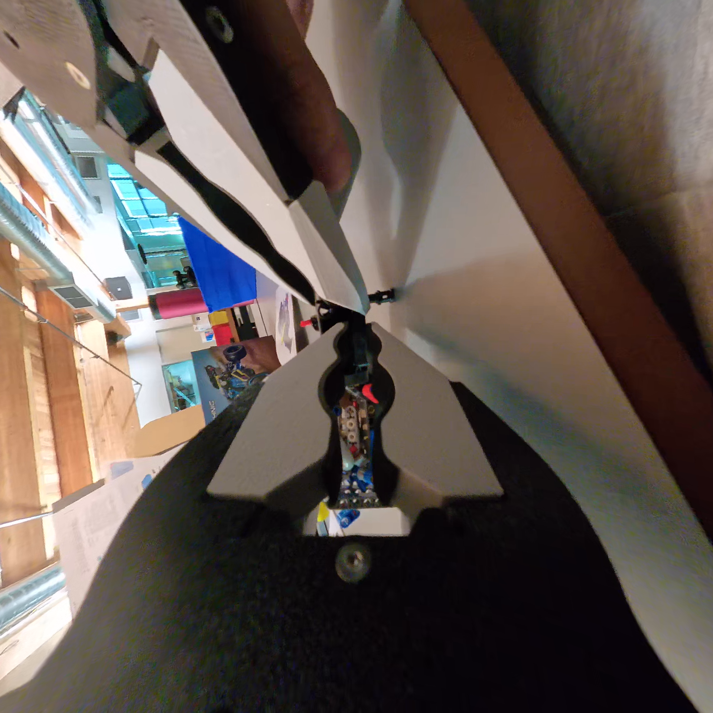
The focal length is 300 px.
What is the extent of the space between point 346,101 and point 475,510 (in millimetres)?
182

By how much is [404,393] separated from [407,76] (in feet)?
0.37

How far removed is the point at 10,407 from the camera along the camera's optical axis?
3.50 metres

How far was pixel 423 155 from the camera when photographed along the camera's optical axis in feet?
0.36

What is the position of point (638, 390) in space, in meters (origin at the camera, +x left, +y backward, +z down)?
(-0.067, -0.071, 0.008)

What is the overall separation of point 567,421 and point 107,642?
0.11m

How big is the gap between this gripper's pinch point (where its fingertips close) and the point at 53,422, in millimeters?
6422

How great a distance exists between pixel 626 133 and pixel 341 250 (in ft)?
0.35

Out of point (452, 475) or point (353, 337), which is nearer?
point (452, 475)

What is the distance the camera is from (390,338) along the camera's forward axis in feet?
0.39

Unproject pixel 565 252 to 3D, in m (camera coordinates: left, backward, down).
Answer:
(-0.056, -0.080, -0.028)

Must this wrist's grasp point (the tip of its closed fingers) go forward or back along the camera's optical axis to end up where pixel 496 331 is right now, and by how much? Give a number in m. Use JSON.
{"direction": "back", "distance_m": 0.053}

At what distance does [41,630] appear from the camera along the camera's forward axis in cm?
265.4

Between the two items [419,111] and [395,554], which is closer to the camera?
[395,554]

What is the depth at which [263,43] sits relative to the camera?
7.7cm

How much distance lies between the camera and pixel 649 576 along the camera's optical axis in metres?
0.08

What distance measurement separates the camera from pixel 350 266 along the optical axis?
0.12 meters

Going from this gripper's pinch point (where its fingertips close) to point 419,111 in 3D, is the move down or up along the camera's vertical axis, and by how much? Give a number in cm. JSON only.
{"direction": "up", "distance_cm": 7.3}

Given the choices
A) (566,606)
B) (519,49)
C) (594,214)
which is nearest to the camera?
(566,606)

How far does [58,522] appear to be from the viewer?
1.990ft

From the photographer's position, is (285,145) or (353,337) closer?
(285,145)

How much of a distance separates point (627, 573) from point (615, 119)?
14.6 cm

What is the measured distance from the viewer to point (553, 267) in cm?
7.8

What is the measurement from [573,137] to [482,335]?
0.304ft

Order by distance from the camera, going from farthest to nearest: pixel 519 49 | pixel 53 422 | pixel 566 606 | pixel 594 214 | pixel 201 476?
1. pixel 53 422
2. pixel 519 49
3. pixel 594 214
4. pixel 201 476
5. pixel 566 606

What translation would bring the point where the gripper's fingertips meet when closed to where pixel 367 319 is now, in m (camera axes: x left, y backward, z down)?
(-0.007, -0.032, -0.008)

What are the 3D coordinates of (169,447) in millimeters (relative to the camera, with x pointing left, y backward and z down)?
(351, -561, 171)
